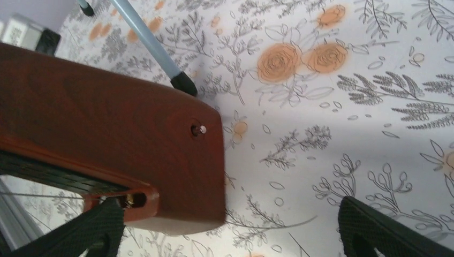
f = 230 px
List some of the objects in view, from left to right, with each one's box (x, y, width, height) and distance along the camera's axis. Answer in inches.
white and black plastic object: [0, 13, 61, 43]; 7.6 in
gray metal stand: [0, 179, 44, 72]; 14.4 in

